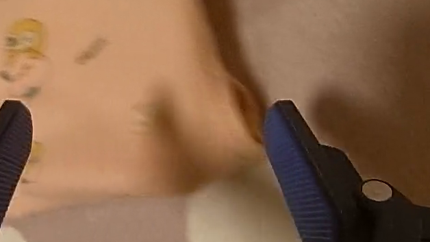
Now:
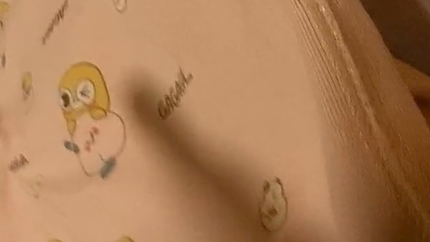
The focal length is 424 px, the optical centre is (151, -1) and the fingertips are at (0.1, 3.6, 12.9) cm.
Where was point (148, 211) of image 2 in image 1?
[58, 123]
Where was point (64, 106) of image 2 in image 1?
[7, 46]
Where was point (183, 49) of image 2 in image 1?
[106, 26]
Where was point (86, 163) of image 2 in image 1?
[14, 89]
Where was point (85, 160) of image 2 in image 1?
[13, 87]
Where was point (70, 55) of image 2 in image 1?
[22, 12]
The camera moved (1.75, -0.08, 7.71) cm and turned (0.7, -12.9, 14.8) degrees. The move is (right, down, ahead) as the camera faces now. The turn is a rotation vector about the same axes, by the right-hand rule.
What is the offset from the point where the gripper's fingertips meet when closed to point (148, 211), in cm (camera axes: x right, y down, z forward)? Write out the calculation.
In image 1: (58, 123)
Lens distortion: too large to triangulate
Depth by eye ≈ 11.9 cm
Right of the camera ≈ -0.1 cm
Down from the camera ≈ 6.5 cm
Offset = (right, down, depth) − fingertips = (-0.1, 6.5, 11.9) − (0.1, 3.6, 12.9) = (-0.2, 2.9, -1.0) cm
Between the fingers? no
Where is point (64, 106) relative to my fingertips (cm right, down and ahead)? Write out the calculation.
In image 1: (7, 46)
Lens distortion: small
With the camera's turn undone = (7, 46) rotated by (-0.7, 12.9, -14.8) degrees = (123, 71)
Parallax in x = 123 − 64 = 59 px
Pixels from centre = 123 − 151 = -28 px
Depth = (focal length × move right − pixels from centre × move ahead) / parallax = (424 × 1.75 − (-28) × 7.71) / 59 = (742 − (-215.88)) / 59 = 957.88 / 59 = 16.2 cm
Right of the camera ≈ -3.5 cm
Down from the camera ≈ 4.3 cm
Offset = (right, down, depth) − fingertips = (-3.5, 4.3, 16.2) − (0.1, 3.6, 12.9) = (-3.6, 0.7, 3.3) cm
Between the fingers? no
